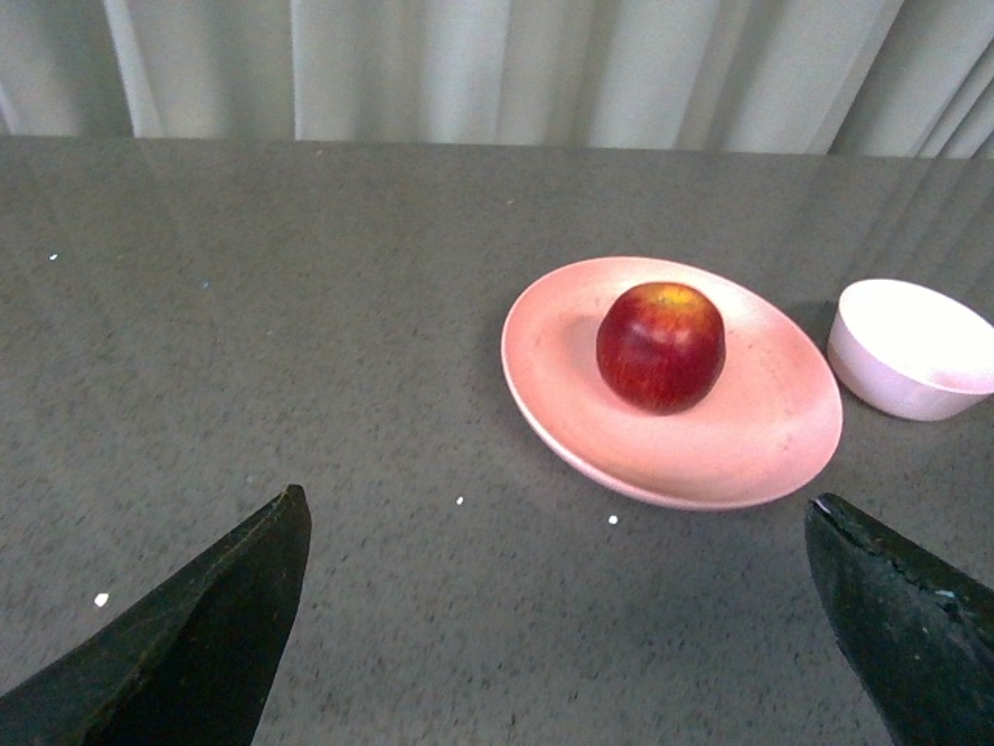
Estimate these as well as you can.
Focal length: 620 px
<question>How far to the side of the end effector does the apple at (660, 334) lie? Give it in inches. Answer in JSON. Positive means right.</question>
<answer>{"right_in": 3.5}</answer>
<question>Teleop check — nudging the hand 6 inches forward, would it still be short of the apple at (660, 334)? Answer in JSON.</question>
<answer>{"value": true}</answer>
